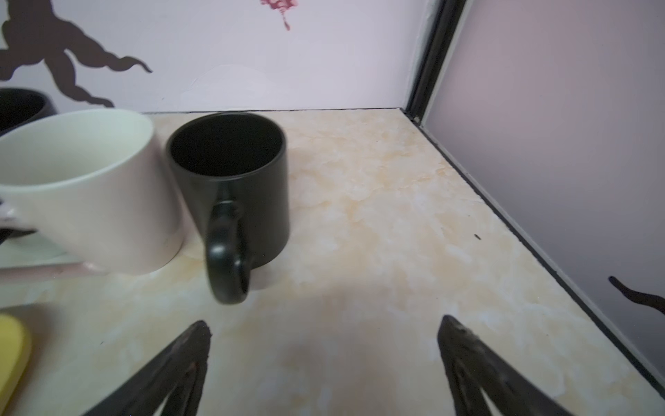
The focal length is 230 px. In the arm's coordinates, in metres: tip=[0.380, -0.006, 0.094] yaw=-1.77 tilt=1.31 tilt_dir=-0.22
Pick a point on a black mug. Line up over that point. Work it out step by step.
Black mug: at (233, 187)
Going straight down, the gripper lands at: (310, 385)
Offset right in the image: about -0.053 m
Offset up in the image: about 0.074 m
Image right, in the arm's axes = (cos(yaw), sin(yaw)) = (cos(-1.77), sin(-1.77)) = (-0.198, -0.980)
Image up, in the arm's axes = (-sin(yaw), cos(yaw)) = (0.980, -0.198)
Move = offset right * image right + offset up * image up = -0.053 * (-0.198, -0.980) + 0.074 * (0.980, -0.198) = (0.083, 0.037) m
New position = tip + move = (0.380, -0.006) + (0.083, 0.037) = (0.463, 0.031) m
Distance to move = sqrt(0.083^2 + 0.037^2) = 0.091 m
Lined up before the move (within 0.02 m)? 0.091 >= 0.02, so no
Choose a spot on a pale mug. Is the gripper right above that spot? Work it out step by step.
Pale mug: at (90, 194)
Going straight down, the gripper lands at: (310, 385)
Offset right in the image: about -0.125 m
Offset up in the image: about 0.059 m
Image right, in the arm's axes = (cos(yaw), sin(yaw)) = (cos(-1.77), sin(-1.77)) = (-0.198, -0.980)
Image up, in the arm's axes = (-sin(yaw), cos(yaw)) = (0.980, -0.198)
Move = offset right * image right + offset up * image up = -0.125 * (-0.198, -0.980) + 0.059 * (0.980, -0.198) = (0.083, 0.111) m
New position = tip + move = (0.380, -0.006) + (0.083, 0.111) = (0.463, 0.105) m
Distance to move = sqrt(0.083^2 + 0.111^2) = 0.139 m
Lined up (within 0.02 m)? 0.139 >= 0.02, so no
